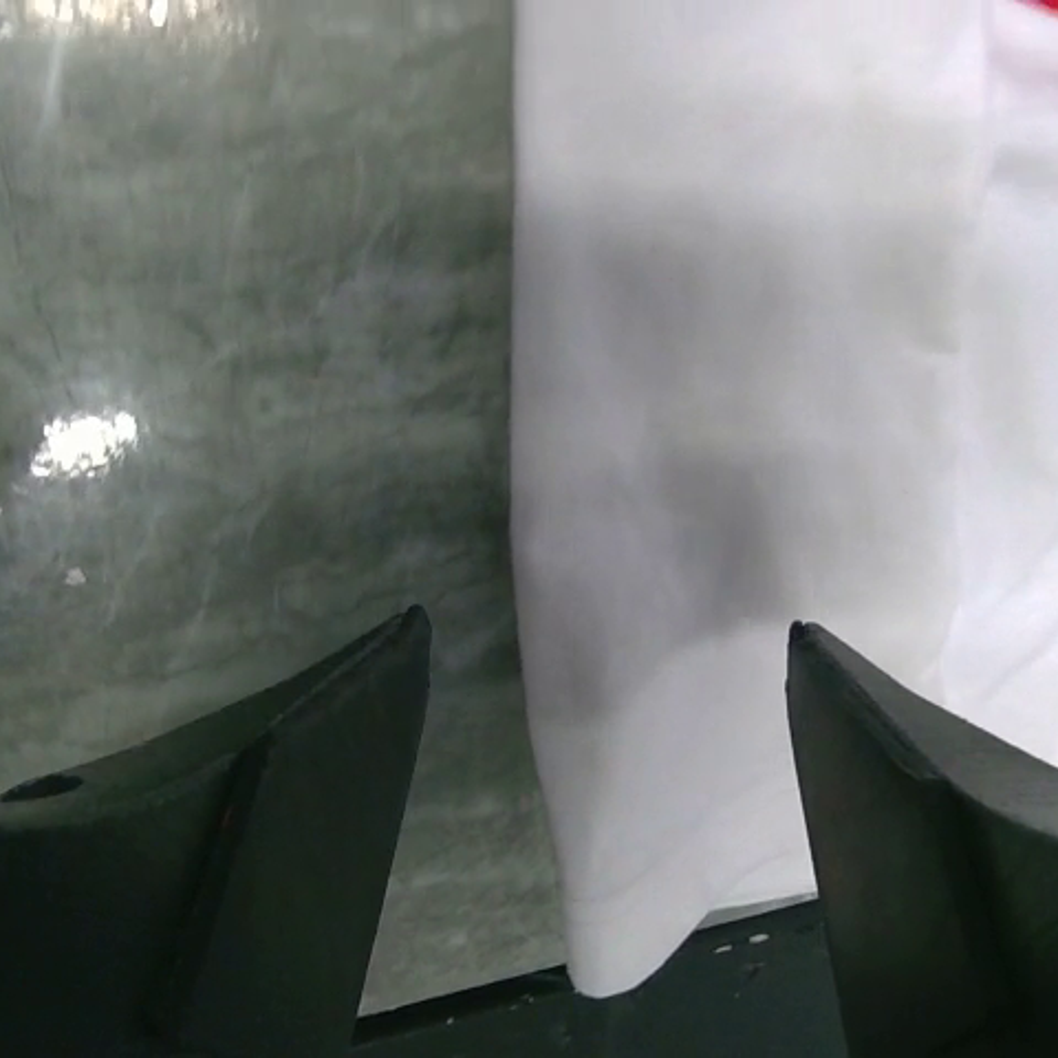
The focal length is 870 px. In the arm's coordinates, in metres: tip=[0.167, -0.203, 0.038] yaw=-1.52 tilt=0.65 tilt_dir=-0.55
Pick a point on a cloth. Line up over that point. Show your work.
Cloth: pixel (931, 314)
Spot straight below the gripper: (552, 571)
Gap right in the image ≈ 0.087 m
Gap up in the image ≈ 0.049 m
Image right, in the arm's axes = (cos(yaw), sin(yaw)) = (cos(-1.52), sin(-1.52)) = (0.051, -0.999)
Image up, in the arm's axes = (-sin(yaw), cos(yaw)) = (0.999, 0.051)
Move = gap right × image right + gap up × image up = 0.087 × (0.051, -0.999) + 0.049 × (0.999, 0.051) = (0.053, -0.084) m
Target = tip + move = (0.167, -0.203) + (0.053, -0.084) = (0.220, -0.287) m
Distance to move = √(0.053² + (-0.084)²) = 0.099 m
Lined up already (within 0.02 m)? 0.099 ≥ 0.02, so no
